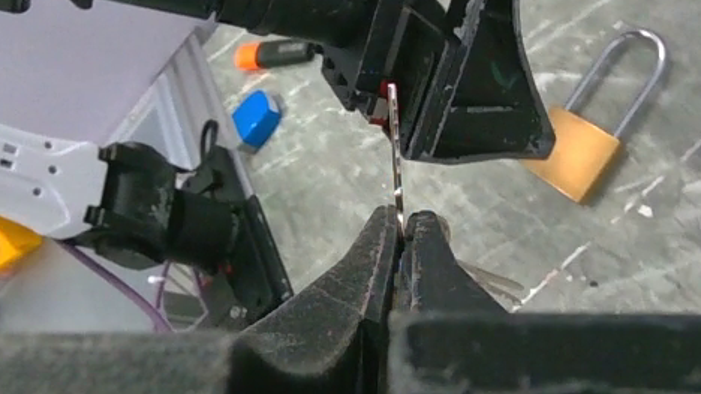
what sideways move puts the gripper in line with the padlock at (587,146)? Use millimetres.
Should be 99 millimetres right.
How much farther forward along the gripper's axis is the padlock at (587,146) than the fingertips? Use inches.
The padlock at (587,146): 6.8 inches.
